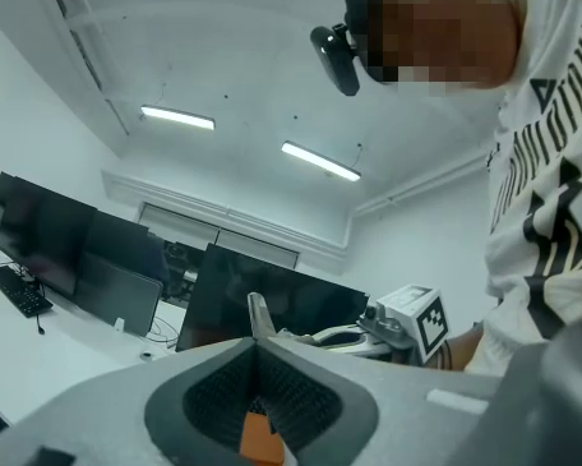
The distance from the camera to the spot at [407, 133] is 238 cm.
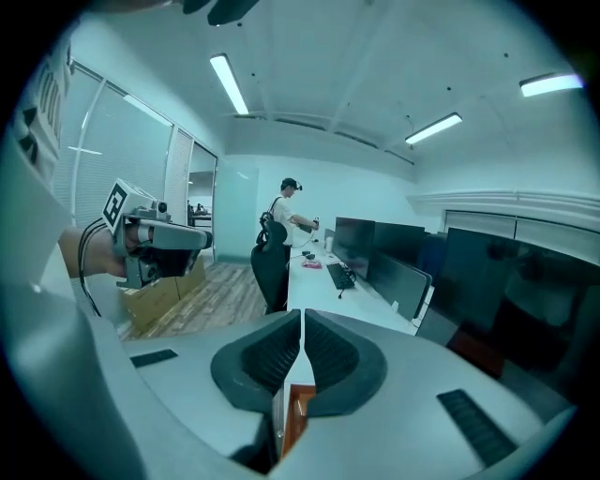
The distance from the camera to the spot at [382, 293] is 79 cm.
